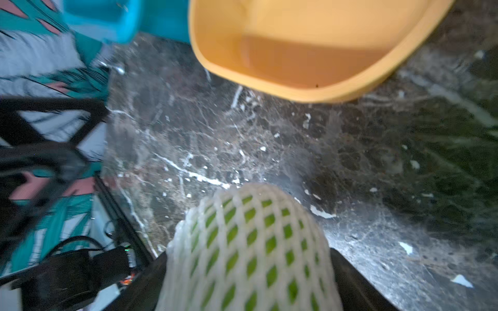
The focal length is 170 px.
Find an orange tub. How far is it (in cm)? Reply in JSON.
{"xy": [306, 51], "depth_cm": 15.2}
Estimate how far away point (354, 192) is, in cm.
13.8
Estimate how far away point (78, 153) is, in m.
0.09
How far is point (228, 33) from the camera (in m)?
0.17
